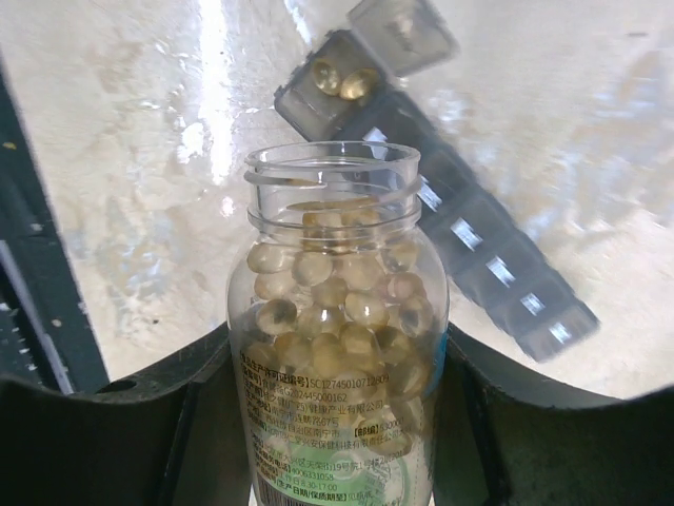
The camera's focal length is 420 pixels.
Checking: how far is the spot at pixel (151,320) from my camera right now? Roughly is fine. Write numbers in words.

two hundred thirty-nine millimetres

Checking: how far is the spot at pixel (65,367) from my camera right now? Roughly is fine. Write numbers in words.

two hundred sixty millimetres

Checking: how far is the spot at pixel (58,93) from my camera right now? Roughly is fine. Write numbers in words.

one hundred seventy-one millimetres

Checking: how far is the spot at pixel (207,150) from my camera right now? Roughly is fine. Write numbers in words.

one hundred eighty-five millimetres

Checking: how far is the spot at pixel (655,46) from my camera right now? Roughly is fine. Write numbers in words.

one hundred sixty-seven millimetres

